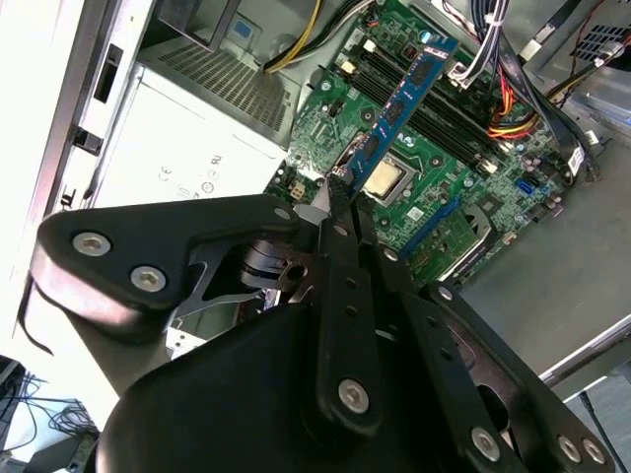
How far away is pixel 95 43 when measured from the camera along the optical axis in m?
0.16

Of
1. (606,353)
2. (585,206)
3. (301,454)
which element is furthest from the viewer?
(585,206)

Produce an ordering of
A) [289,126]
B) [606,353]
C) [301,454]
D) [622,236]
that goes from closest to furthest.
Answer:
1. [301,454]
2. [289,126]
3. [606,353]
4. [622,236]

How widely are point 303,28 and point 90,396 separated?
0.991ft

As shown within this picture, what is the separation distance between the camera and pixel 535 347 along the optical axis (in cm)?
31.4

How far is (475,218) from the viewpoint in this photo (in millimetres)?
328

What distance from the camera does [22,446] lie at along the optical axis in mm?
2020

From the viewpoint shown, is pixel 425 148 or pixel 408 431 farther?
pixel 425 148

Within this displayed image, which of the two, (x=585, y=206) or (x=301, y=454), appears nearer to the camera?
(x=301, y=454)

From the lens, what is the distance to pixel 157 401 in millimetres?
57

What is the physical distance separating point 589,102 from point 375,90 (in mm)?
150

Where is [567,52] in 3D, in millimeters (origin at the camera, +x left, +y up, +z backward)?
(-191, 137, -292)

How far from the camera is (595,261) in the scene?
304mm

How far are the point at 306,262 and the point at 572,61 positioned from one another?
292mm

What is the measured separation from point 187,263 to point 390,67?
0.27 meters

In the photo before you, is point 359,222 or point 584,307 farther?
point 584,307

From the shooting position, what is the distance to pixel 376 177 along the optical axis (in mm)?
350

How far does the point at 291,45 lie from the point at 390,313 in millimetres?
243

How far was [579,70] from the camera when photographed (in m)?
0.27

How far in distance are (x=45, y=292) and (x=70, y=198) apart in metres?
0.16

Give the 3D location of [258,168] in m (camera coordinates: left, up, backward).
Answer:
(0.029, 0.034, -0.204)

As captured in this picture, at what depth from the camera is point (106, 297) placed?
2.60 inches

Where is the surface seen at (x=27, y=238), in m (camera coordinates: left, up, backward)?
(0.157, -0.002, -0.211)
